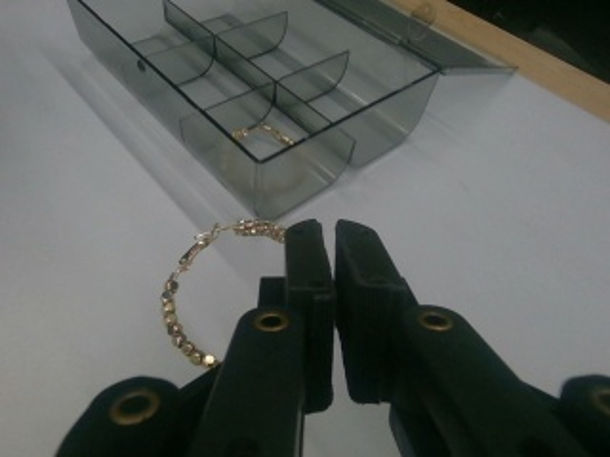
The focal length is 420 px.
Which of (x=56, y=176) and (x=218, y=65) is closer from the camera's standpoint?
(x=56, y=176)

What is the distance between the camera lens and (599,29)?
1.58 metres

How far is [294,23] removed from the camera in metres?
0.29

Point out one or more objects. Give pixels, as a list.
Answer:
- gold bracelet (187, 294)

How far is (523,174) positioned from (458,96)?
0.08 meters

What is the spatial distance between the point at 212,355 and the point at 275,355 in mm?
108

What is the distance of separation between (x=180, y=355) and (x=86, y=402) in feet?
0.12

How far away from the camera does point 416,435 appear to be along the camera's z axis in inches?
2.56

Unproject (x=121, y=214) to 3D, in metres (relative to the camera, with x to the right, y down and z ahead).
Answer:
(-0.088, -0.007, 0.193)

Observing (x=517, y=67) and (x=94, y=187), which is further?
(x=517, y=67)

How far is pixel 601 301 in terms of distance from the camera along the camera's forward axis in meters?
0.20

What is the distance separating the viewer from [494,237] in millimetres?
216

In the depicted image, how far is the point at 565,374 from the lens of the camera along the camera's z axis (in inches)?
6.86

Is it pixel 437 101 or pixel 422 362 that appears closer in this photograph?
pixel 422 362

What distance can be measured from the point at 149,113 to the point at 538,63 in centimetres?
33.7

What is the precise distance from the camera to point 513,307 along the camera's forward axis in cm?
19.1

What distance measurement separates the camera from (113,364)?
0.492 feet

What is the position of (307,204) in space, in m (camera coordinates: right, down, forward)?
(0.001, -0.012, 0.213)
